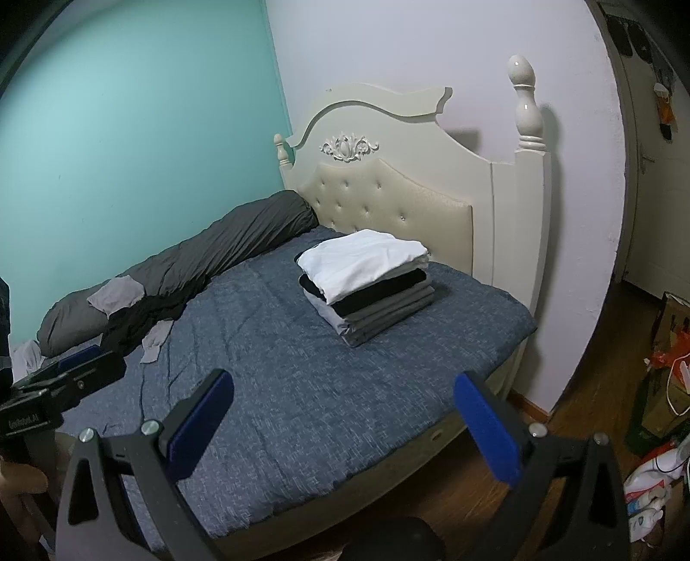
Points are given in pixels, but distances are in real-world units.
straight-line distance the point at (469, 237) to the point at (125, 214) = 62.2 inches
estimated depth of the point at (469, 237) = 25.1 inches
camera range to the point at (504, 388) = 30.7 inches
farthest of the point at (507, 367) and the point at (158, 222) = the point at (158, 222)
the point at (125, 214) depth = 40.4 inches
closer to viewer the point at (233, 470) vs the point at (180, 102) = the point at (233, 470)
Euclidean the point at (504, 388)–the point at (158, 222) = 70.0 inches
